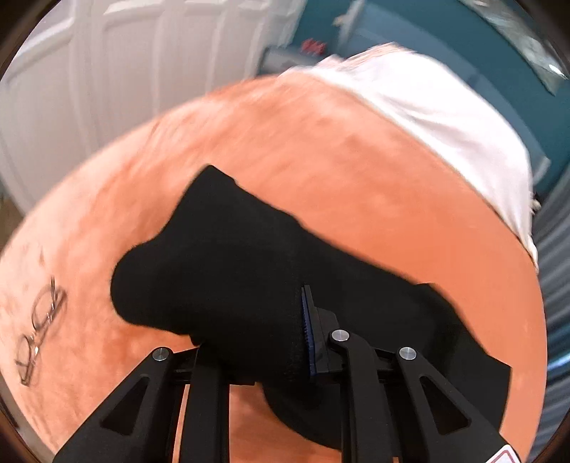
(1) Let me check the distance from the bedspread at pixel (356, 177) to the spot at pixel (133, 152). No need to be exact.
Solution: As the crow flies, the bedspread at pixel (356, 177) to the spot at pixel (133, 152) is 374 millimeters.
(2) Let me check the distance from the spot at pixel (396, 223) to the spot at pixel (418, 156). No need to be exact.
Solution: As the crow flies, the spot at pixel (396, 223) to the spot at pixel (418, 156) is 398 millimeters.
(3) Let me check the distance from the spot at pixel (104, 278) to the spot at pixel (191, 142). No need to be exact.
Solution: As the crow flies, the spot at pixel (104, 278) to the spot at pixel (191, 142) is 233 millimeters.
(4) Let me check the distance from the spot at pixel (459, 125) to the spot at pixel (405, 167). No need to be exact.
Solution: As the crow flies, the spot at pixel (459, 125) to the spot at pixel (405, 167) is 506 millimeters.
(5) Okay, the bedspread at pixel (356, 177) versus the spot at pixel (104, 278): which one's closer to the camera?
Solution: Checking the bedspread at pixel (356, 177) against the spot at pixel (104, 278), the one with less depth is the spot at pixel (104, 278).
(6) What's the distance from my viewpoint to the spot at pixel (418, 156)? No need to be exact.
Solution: From where the picture was taken, the spot at pixel (418, 156) is about 569 millimeters away.
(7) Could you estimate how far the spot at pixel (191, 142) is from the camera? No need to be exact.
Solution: The spot at pixel (191, 142) appears at a camera distance of 294 millimeters.
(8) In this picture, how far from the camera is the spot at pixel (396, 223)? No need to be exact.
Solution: Relative to the camera, the spot at pixel (396, 223) sits at a depth of 342 millimeters.
